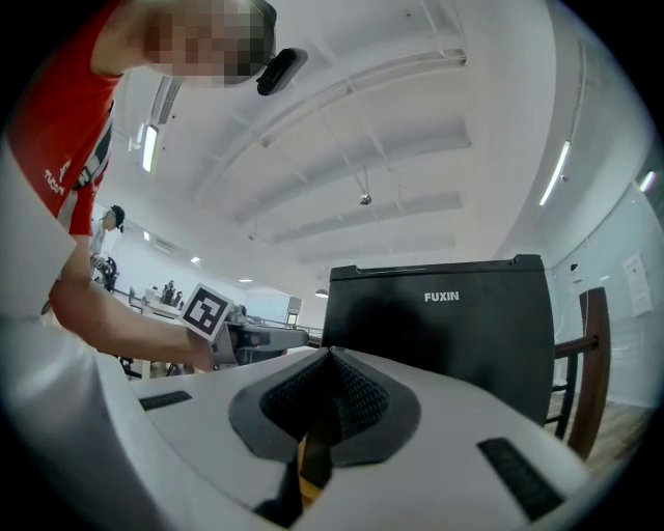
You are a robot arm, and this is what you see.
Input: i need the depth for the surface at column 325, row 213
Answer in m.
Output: 3.9
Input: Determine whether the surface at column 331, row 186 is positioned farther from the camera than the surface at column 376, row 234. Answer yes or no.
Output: no
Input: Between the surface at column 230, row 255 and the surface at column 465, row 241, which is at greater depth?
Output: surface at column 230, row 255
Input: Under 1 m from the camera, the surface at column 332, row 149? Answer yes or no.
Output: no
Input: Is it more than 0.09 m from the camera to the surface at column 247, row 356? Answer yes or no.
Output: yes
